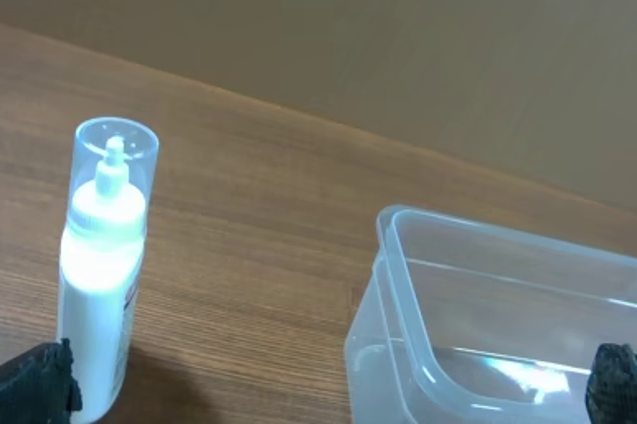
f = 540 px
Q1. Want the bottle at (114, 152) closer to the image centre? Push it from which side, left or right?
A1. left

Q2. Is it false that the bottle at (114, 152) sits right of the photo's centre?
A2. yes

